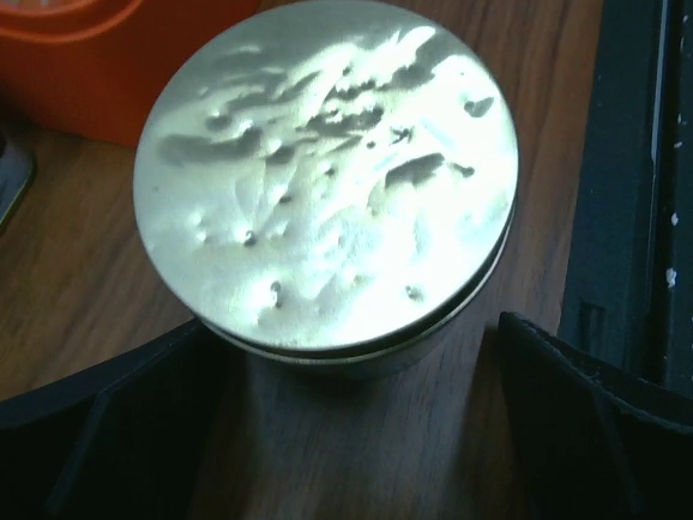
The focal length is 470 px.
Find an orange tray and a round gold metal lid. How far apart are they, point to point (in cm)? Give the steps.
Orange tray: pixel (86, 65), depth ~ 14.1 cm
Round gold metal lid: pixel (326, 171), depth ~ 9.5 cm
Gap in the image plane ~ 9.0 cm
Depth gap = 14.1 - 9.5 = 4.6 cm
Straight-line distance = sqrt(gap in the image plane**2 + depth gap**2) = sqrt(9.0**2 + 4.6**2) = 10.1 cm
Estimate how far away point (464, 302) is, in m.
0.09
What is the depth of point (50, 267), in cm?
16.0
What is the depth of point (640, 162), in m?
0.19
